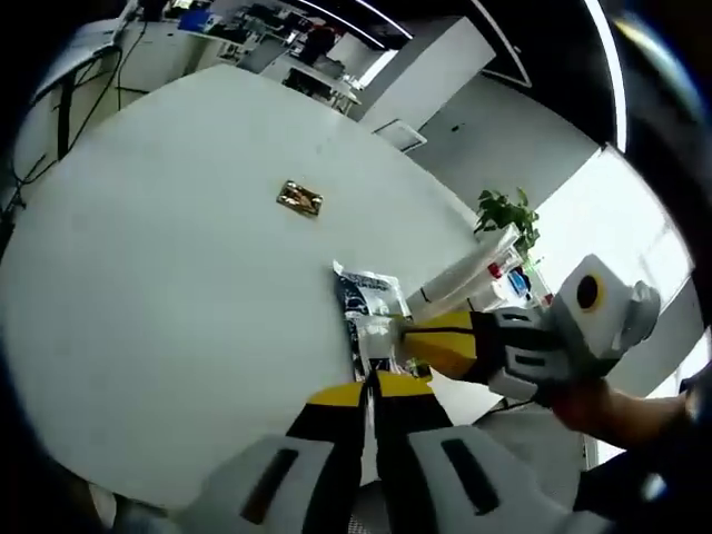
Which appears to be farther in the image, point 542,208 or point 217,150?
point 542,208

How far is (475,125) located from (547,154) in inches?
46.07

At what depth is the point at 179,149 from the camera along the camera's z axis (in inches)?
8.74

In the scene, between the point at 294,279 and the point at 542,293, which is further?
the point at 542,293

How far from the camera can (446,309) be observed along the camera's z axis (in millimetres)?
323

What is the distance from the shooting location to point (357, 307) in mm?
264

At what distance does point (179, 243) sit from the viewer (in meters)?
0.17

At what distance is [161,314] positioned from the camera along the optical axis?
0.13 m

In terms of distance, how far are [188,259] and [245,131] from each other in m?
0.31

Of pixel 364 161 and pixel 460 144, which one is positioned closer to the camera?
pixel 364 161

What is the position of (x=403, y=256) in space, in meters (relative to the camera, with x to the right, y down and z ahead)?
(0.076, -0.019, 0.417)

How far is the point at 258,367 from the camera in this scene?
6.32 inches

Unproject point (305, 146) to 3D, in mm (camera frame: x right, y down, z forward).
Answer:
(-121, -262, 454)

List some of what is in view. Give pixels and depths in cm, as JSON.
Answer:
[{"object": "white counter", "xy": [167, 278], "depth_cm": 14.6}, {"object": "sachet", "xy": [367, 306], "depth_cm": 27.5}]

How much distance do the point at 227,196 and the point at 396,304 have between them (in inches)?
10.21

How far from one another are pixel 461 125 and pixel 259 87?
3.24 m

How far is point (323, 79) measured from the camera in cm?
190.1

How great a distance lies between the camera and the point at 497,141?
237.4cm
